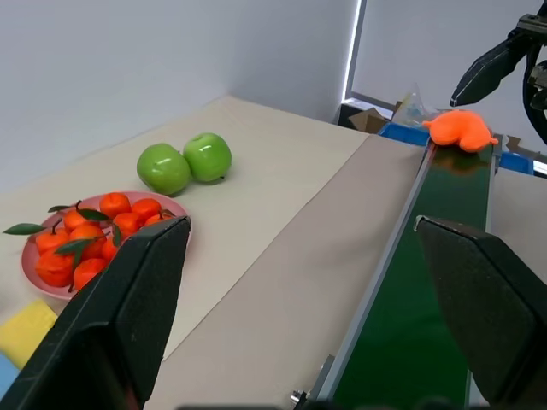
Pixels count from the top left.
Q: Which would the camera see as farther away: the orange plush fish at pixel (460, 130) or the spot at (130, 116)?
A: spot at (130, 116)
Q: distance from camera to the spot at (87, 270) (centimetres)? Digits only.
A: 34.0
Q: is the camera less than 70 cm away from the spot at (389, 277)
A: yes
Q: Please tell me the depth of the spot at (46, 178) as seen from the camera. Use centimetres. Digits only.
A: 55.2
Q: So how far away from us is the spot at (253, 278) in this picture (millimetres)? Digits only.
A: 392
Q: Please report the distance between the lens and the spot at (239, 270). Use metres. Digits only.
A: 0.401
